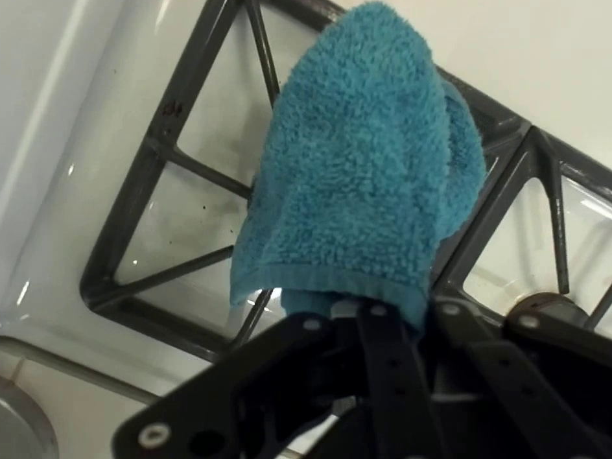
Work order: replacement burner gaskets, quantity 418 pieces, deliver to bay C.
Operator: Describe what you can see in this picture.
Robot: A black gripper holds a blue terry cloth over the dark metal grates of a white gas stovetop.
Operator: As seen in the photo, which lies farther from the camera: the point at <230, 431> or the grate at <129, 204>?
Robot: grate at <129, 204>
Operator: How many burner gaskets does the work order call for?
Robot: 418 pieces
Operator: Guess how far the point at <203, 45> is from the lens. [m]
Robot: 0.315
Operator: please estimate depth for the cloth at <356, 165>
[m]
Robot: 0.138
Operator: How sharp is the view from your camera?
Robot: Slightly soft
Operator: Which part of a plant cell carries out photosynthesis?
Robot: The chloroplast
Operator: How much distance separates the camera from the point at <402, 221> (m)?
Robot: 0.134
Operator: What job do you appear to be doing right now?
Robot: I seem to be wiping or moving a cloth over a stovetop.
